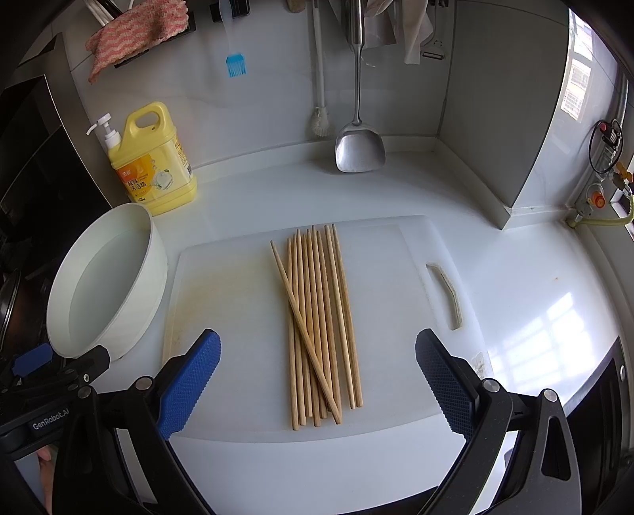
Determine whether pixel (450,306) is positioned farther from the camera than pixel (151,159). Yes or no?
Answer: No.
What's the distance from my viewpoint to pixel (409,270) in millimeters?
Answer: 298 millimetres.
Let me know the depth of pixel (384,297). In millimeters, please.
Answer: 279 millimetres.
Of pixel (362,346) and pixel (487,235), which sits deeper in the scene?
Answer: Pixel (487,235).
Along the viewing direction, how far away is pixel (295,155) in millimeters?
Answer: 461 millimetres.
